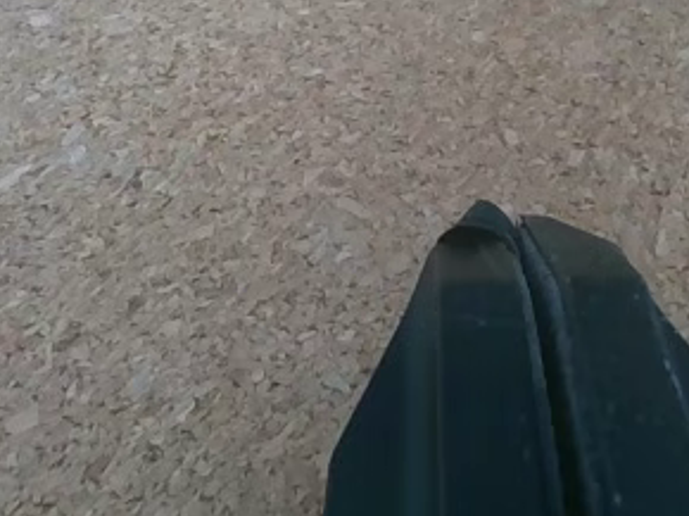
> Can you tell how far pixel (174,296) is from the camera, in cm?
About 11 centimetres from the camera.
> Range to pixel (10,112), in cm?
Somewhere near 14 centimetres.
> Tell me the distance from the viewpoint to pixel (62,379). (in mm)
Roughly 107 millimetres from the viewpoint.
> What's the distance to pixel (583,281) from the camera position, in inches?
Approximately 3 inches.
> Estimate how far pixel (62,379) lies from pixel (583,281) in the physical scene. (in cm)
roughly 6 centimetres
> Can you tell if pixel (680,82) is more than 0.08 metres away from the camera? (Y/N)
Y
